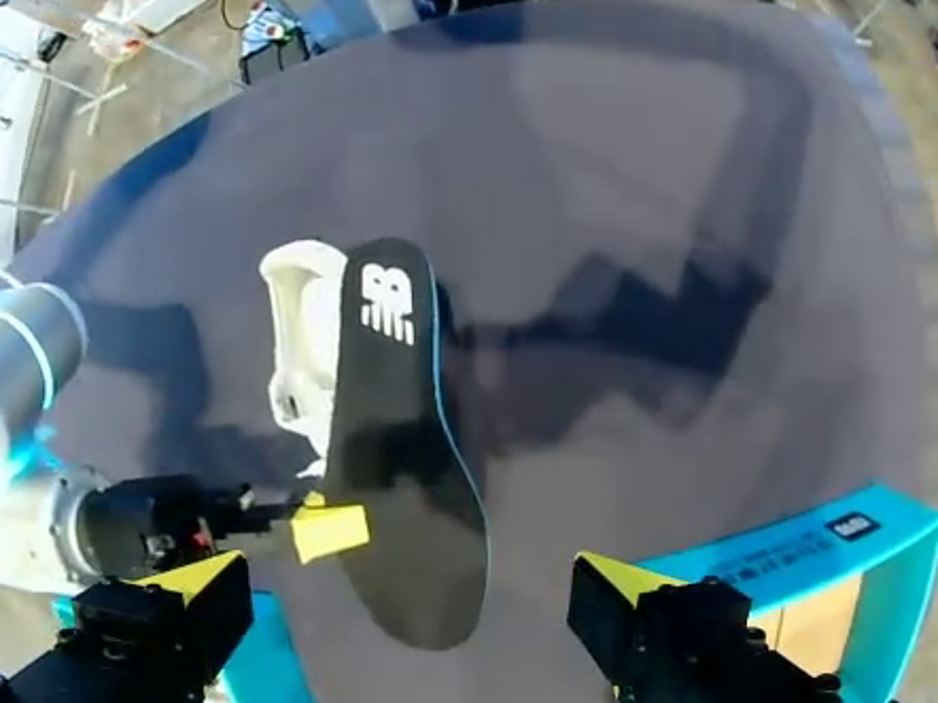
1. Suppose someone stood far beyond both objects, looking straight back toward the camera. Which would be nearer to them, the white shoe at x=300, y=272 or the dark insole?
The white shoe
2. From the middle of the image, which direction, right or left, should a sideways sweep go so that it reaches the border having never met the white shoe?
Right
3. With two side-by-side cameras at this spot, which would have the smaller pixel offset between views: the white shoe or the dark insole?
The white shoe
